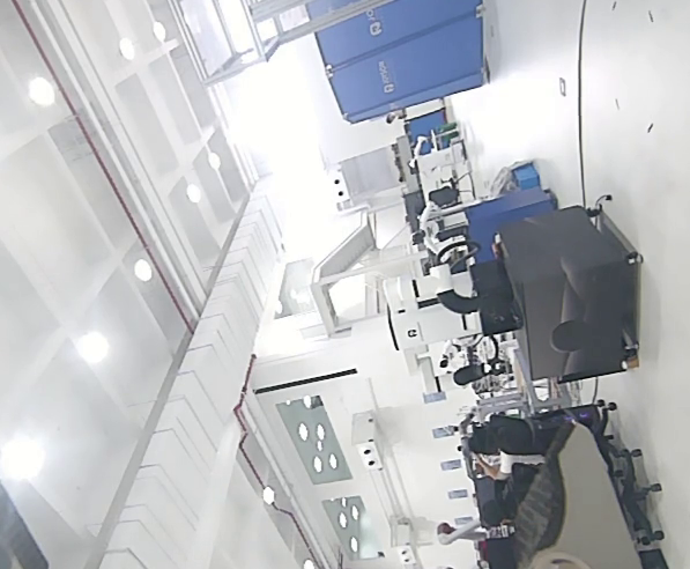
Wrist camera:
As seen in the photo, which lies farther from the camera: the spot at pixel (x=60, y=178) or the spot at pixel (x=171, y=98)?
The spot at pixel (x=171, y=98).
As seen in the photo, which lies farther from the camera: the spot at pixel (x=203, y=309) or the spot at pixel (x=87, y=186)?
The spot at pixel (x=203, y=309).
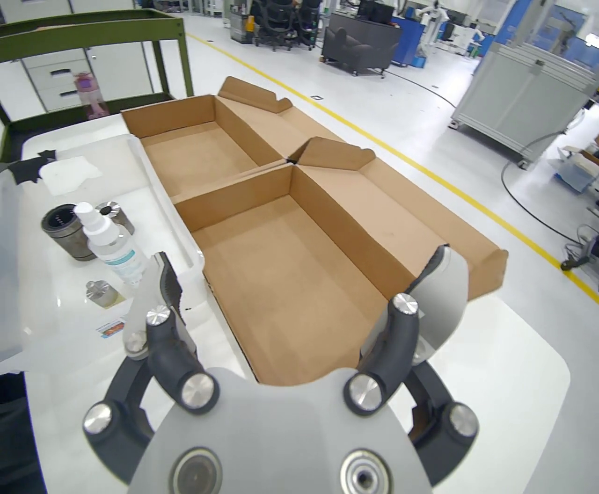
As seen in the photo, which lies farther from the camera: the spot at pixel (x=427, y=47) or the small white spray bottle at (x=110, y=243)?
The spot at pixel (x=427, y=47).
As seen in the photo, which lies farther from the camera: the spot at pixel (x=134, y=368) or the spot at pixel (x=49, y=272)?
The spot at pixel (x=49, y=272).
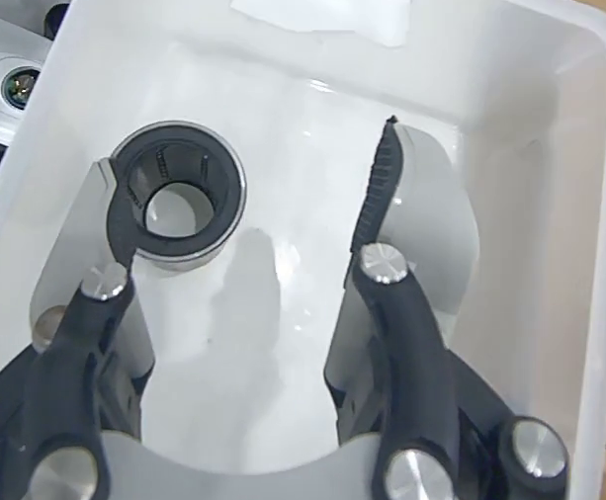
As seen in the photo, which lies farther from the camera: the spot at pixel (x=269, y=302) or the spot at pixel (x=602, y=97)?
The spot at pixel (x=269, y=302).
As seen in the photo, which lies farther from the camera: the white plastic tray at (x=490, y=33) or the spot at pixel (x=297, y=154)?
The spot at pixel (x=297, y=154).
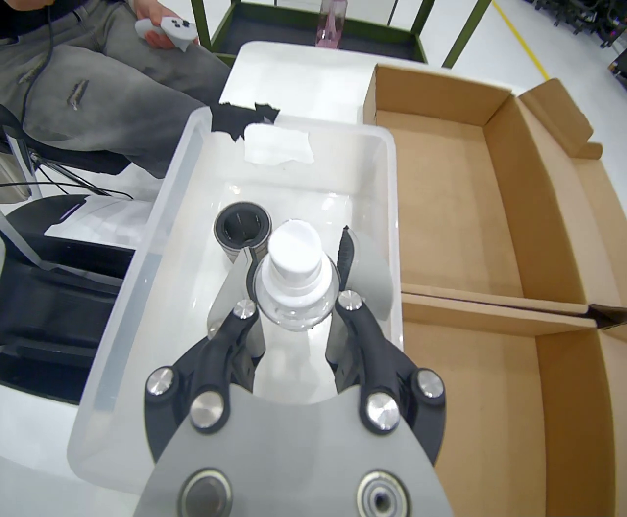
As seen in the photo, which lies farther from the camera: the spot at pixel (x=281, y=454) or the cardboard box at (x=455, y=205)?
The cardboard box at (x=455, y=205).
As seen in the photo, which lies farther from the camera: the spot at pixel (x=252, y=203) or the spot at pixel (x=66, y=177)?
The spot at pixel (x=66, y=177).
